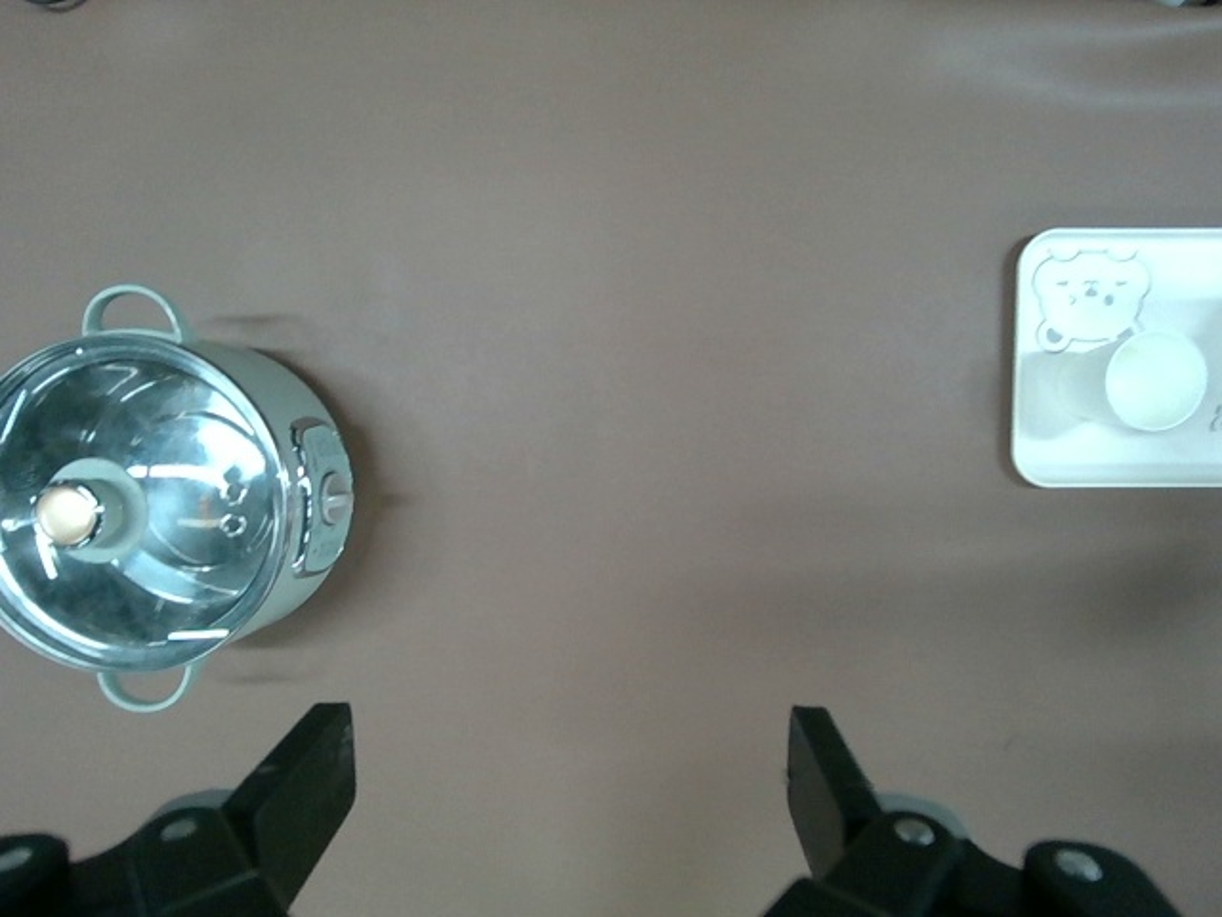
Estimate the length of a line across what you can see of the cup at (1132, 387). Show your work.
Physical size ≈ 6.9 cm
Edges: (1132, 337), (1132, 426)
Size in the image = 426 - 337 = 89 px
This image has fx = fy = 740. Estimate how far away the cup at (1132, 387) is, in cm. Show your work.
Depth = focal length * physical size / size in the image = 740 * 6.9 / 89 = 57.4 cm
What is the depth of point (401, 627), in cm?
66.0
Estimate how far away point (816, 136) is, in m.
0.634
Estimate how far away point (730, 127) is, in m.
0.634
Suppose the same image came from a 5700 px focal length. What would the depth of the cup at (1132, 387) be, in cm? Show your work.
Depth = focal length * physical size / size in the image = 5700 * 6.9 / 89 = 441.9 cm
